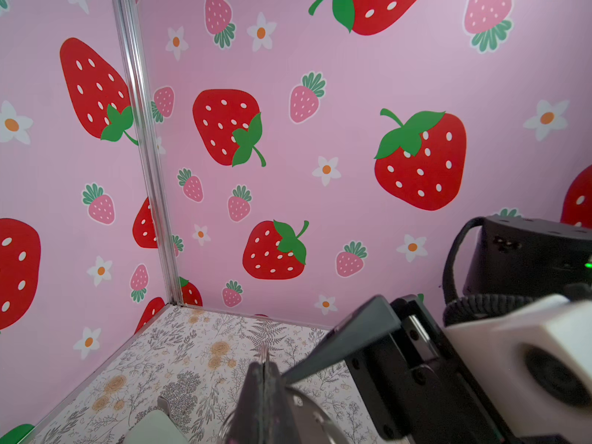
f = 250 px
Operator: I want to know how far the surface at (456, 194) is from the camera.
Options: 29 cm | 56 cm
Robot: 56 cm
Operator: Is the surface at (420, 310) or the surface at (521, 74) the nearer one?
Options: the surface at (521, 74) | the surface at (420, 310)
Robot: the surface at (420, 310)
Operator: So how far away from us is the surface at (158, 156) in this picture?
Options: 102 cm | 66 cm
Robot: 66 cm
Operator: Looking at this photo, what's the depth of the surface at (285, 395)?
Options: 14 cm | 47 cm | 7 cm | 25 cm
Robot: 7 cm
Operator: Give me the depth of the surface at (557, 319).
Options: 9 cm | 7 cm | 13 cm | 18 cm
Robot: 9 cm
Operator: How far does the surface at (266, 49) lie from the point of view of this shot?
Options: 28 cm | 55 cm | 108 cm
Robot: 55 cm
Operator: Distance of the surface at (557, 319) relative to the surface at (420, 310)?
Options: 12 cm | 8 cm | 31 cm | 19 cm
Robot: 8 cm
